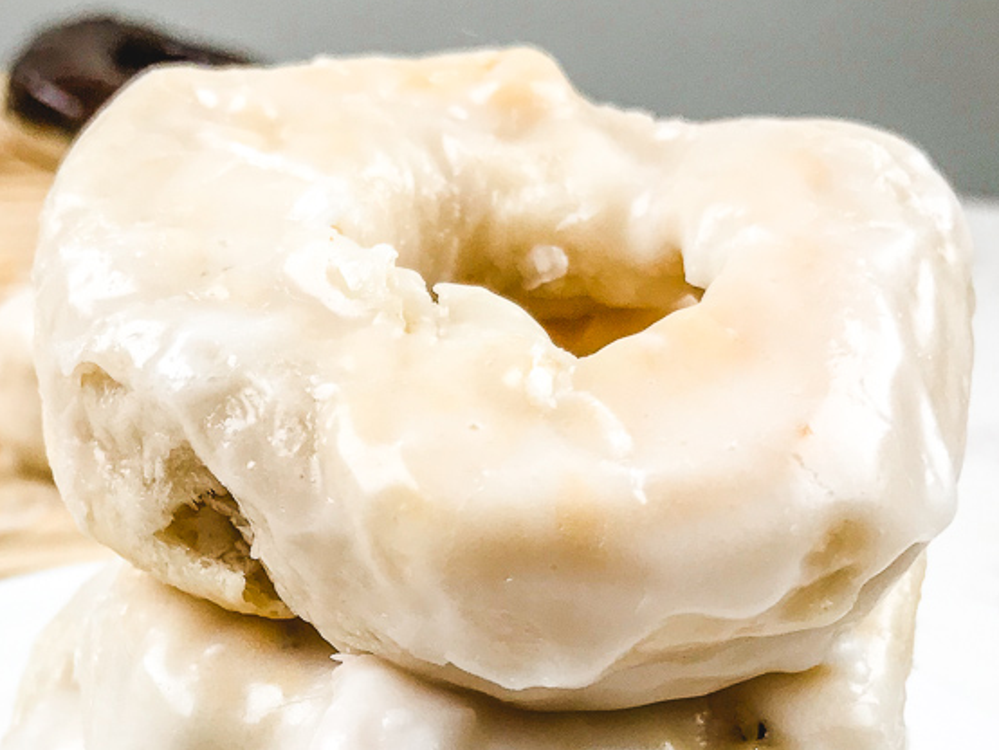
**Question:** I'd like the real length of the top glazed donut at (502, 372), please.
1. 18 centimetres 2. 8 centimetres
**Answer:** 2

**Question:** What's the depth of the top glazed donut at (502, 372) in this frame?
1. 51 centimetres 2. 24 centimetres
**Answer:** 2

